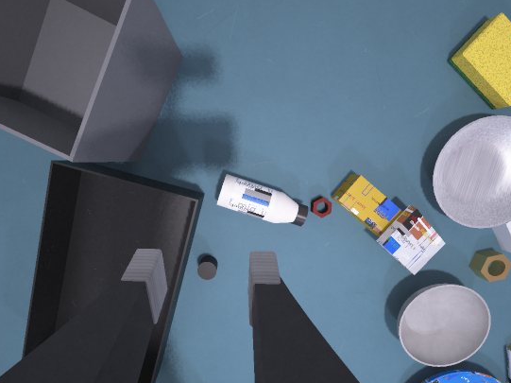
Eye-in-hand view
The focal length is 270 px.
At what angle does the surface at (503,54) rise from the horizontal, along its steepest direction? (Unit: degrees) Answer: 0
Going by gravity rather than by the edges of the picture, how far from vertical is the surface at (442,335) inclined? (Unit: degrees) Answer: 54
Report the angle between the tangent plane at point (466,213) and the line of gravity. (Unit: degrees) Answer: 52
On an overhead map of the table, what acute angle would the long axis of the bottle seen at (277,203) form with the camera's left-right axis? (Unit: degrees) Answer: 19
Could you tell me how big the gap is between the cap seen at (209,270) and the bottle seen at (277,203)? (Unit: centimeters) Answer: 8
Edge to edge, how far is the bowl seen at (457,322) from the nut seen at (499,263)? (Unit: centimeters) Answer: 3
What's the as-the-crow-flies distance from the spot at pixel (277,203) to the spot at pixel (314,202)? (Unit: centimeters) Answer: 6
